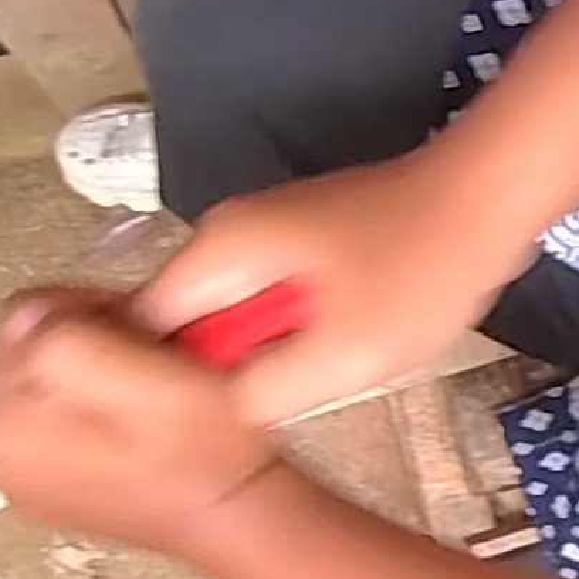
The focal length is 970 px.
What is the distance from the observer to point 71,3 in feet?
2.61

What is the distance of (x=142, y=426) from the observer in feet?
0.95

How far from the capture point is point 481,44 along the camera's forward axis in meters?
0.39

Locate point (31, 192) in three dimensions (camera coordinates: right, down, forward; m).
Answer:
(-0.327, -0.124, 1.223)

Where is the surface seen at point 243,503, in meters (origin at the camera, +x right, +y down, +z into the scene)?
(-0.015, 0.067, 0.306)

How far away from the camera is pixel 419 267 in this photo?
27.8cm

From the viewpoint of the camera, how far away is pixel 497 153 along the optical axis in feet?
0.92

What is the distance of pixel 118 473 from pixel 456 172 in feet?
0.45

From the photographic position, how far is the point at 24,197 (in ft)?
4.02

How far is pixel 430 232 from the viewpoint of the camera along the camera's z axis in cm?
27.9

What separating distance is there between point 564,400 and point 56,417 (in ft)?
0.93

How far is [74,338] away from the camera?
28.4cm

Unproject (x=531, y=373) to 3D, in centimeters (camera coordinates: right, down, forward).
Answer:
(12.4, 4.3, 50.1)

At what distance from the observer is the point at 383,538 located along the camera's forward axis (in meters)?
0.30
